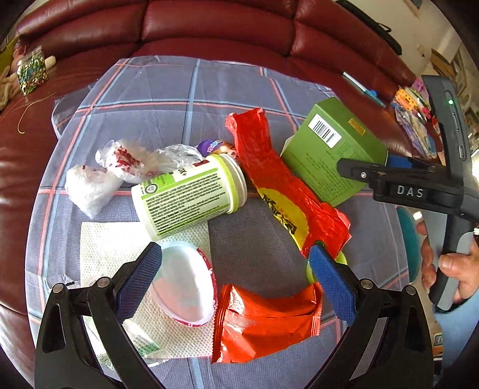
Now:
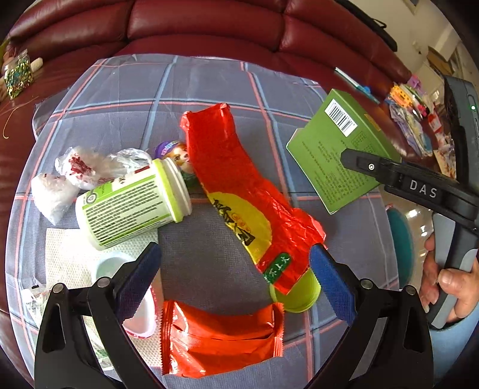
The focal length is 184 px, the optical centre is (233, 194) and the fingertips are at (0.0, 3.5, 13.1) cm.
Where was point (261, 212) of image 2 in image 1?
[297, 206]
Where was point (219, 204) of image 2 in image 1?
[267, 198]
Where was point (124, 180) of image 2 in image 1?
[186, 172]
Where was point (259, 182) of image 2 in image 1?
[292, 180]
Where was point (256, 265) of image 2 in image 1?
[301, 251]
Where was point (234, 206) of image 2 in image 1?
[277, 200]
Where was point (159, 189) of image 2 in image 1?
[222, 181]
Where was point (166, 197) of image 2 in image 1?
[228, 188]
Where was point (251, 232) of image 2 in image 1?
[293, 223]
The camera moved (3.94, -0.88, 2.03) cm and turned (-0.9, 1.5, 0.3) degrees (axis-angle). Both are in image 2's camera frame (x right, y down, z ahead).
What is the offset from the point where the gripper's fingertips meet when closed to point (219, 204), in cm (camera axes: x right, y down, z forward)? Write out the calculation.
Same point in image 1: (267, 198)
Lens distortion: small
With the camera's turn undone = (267, 198) rotated by (0.9, -1.5, -0.3) degrees = (262, 195)
Disparity in x = 262 − 219 = 43 px
Pixels from centre = 262 − 233 = 29 px
Depth = (focal length × move right − pixels from centre × move ahead) / disparity = (184 × 3.94 − 29 × 2.03) / 43 = (724.96 − 58.87) / 43 = 666.09 / 43 = 15.5 cm
Right of the camera = (x − centre x) × depth / focal length = (219 − 233) × 15.5 / 184 = -1.2 cm
Down from the camera = (y − centre y) × depth / focal length = (204 − 194) × 15.5 / 184 = 0.8 cm
From the fingertips = (right, down, depth) − fingertips = (-1.2, 0.8, 15.5) − (0.0, 3.5, 13.1) = (-1.2, -2.7, 2.4) cm
Is that point where the fingertips would close? no
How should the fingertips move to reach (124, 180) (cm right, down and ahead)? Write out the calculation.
Same point in image 1: (186, 172)
Lens distortion: too large to triangulate
Depth ≈ 11.8 cm
Right of the camera ≈ -8.0 cm
Down from the camera ≈ -1.0 cm
From the fingertips = (right, down, depth) − fingertips = (-8.0, -1.0, 11.8) − (0.0, 3.5, 13.1) = (-8.0, -4.5, -1.3) cm
Is that point where the fingertips would close? no
